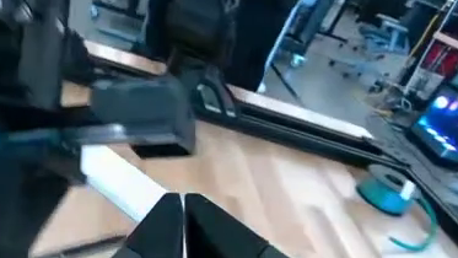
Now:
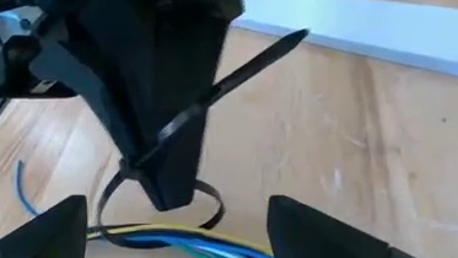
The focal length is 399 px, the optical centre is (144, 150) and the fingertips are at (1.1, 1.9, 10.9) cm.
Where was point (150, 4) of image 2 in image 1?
[29, 169]
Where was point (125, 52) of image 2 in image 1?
out of view
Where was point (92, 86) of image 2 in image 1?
out of view
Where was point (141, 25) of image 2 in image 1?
[17, 180]
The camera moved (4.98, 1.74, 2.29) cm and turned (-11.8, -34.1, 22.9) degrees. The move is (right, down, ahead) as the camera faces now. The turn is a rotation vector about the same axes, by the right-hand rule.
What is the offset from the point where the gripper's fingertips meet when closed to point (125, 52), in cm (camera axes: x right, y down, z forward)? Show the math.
In image 1: out of view, so can't triangulate
Estimated depth ≈ 13.8 cm
Right of the camera = (x − centre x) × depth ÷ focal length = (125 − 144) × 13.8 ÷ 399 = -0.7 cm
Down from the camera = (y − centre y) × depth ÷ focal length = (52 − 150) × 13.8 ÷ 399 = -3.4 cm
Offset = (right, down, depth) − fingertips = (-0.7, -3.4, 13.8) − (1.1, 1.9, 10.9) = (-1.8, -5.3, 2.9) cm
If I closed now, would that point be between the fingertips? no
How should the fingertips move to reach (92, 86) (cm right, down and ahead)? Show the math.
In image 1: out of view, so can't triangulate
Estimated depth ≈ 15.1 cm
Right of the camera = (x − centre x) × depth ÷ focal length = (92 − 144) × 15.1 ÷ 399 = -2.0 cm
Down from the camera = (y − centre y) × depth ÷ focal length = (86 − 150) × 15.1 ÷ 399 = -2.4 cm
Offset = (right, down, depth) − fingertips = (-2.0, -2.4, 15.1) − (1.1, 1.9, 10.9) = (-3.1, -4.3, 4.2) cm
If I closed now, would that point be between the fingertips? no
